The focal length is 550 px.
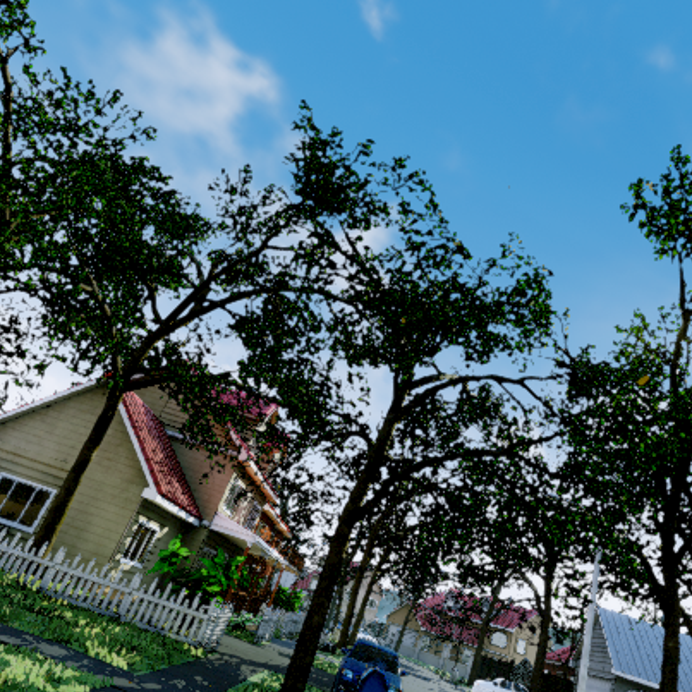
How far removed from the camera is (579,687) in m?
18.8

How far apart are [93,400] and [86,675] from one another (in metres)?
13.3

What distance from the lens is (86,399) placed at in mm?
20132

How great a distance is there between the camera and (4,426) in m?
19.8

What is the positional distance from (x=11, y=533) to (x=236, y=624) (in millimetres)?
8638

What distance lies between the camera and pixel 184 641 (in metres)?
13.0

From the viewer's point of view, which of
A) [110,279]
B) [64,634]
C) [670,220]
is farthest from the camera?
[110,279]

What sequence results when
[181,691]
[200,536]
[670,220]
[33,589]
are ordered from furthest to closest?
[200,536], [33,589], [670,220], [181,691]

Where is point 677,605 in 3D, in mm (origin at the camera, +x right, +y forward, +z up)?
(10448, 16092, -8167)

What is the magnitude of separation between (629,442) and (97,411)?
1716cm

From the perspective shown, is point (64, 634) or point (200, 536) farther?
point (200, 536)

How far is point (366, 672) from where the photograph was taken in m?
7.93

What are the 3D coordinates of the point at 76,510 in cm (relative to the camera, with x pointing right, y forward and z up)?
(-844, 1836, -529)

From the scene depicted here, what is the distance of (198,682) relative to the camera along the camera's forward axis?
10137 millimetres

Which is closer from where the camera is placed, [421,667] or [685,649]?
[685,649]

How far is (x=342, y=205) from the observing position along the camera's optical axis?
1489cm

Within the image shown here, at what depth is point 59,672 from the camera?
7718 mm

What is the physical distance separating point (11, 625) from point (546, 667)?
51815mm

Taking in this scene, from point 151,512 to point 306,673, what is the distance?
420 inches

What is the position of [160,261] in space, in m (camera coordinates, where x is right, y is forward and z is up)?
(-6.30, 19.94, 2.88)

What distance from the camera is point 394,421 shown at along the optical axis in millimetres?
12520

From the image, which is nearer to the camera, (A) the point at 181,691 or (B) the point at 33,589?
(A) the point at 181,691

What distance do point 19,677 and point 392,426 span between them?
771 centimetres
